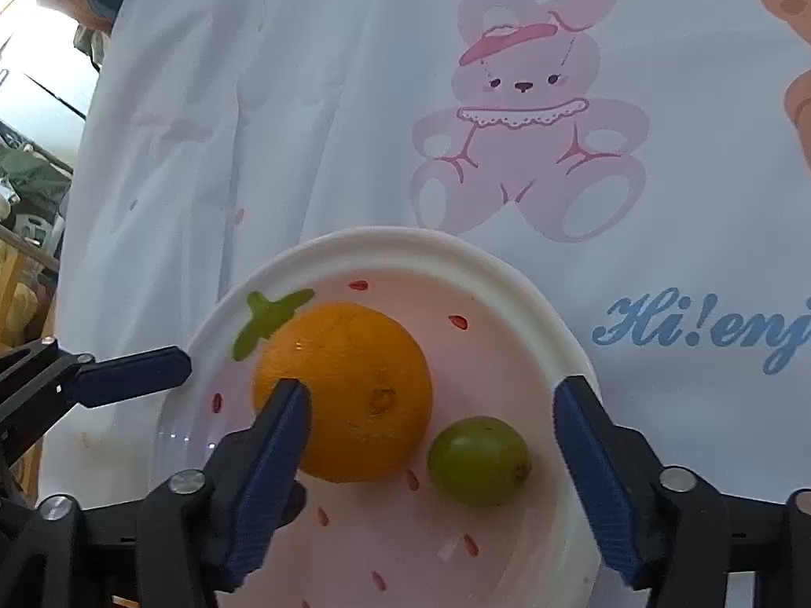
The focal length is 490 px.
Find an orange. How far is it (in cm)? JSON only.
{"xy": [361, 366], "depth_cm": 14.5}
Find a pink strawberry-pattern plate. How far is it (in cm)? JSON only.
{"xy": [401, 607], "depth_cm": 14.5}
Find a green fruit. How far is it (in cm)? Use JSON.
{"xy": [479, 459], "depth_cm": 13.9}
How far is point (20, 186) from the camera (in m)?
1.53
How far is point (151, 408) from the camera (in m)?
0.22
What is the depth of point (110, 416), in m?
0.22
